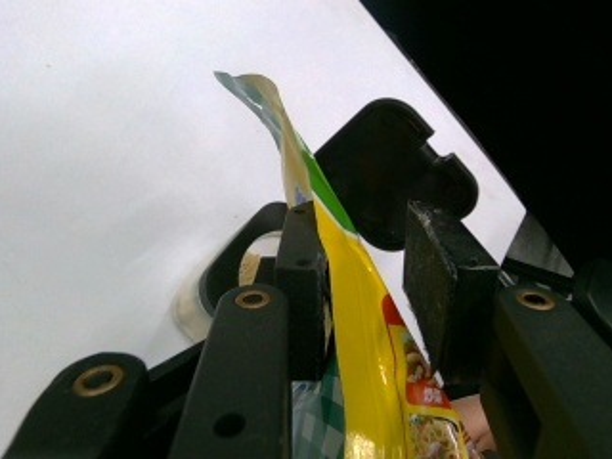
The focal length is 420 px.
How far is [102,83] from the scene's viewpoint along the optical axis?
287 mm

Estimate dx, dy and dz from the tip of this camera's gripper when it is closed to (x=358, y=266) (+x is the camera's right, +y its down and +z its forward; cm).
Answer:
(-0.3, 0.7, -1.5)

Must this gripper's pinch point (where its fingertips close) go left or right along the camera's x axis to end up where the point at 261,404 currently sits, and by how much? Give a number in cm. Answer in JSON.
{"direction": "left", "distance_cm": 2.1}

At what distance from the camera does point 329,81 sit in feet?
1.289

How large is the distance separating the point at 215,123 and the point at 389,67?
221 millimetres

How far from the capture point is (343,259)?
0.096 metres

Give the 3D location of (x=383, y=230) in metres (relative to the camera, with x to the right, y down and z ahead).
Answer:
(0.044, 0.001, 0.231)

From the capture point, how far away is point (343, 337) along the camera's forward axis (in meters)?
0.087

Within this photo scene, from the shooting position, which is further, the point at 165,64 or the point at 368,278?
the point at 165,64

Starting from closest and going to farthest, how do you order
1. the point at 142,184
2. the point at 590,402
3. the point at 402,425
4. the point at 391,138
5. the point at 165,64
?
the point at 590,402
the point at 402,425
the point at 391,138
the point at 142,184
the point at 165,64

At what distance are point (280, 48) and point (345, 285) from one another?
332 mm

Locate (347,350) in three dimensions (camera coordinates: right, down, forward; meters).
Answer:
(0.009, 0.025, 0.086)

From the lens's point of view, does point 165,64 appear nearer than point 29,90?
No

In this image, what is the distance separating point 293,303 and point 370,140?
13.6 centimetres

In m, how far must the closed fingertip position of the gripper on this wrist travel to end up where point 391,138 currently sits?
0.099

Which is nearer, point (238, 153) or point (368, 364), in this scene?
point (368, 364)

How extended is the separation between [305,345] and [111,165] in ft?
0.782

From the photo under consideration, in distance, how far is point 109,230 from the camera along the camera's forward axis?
26.2 centimetres

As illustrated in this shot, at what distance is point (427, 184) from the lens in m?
0.200

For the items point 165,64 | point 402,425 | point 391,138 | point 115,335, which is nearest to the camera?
point 402,425

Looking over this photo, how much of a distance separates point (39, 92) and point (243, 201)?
145 mm

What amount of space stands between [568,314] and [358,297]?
0.041 meters

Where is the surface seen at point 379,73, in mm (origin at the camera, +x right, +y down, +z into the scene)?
(78, -163, 431)

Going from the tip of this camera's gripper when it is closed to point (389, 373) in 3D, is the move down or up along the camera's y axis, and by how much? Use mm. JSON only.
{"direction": "down", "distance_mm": 27}

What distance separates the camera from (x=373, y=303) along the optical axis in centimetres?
9.2

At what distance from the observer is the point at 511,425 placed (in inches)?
2.70

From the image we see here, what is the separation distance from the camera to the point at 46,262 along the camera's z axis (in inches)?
9.50
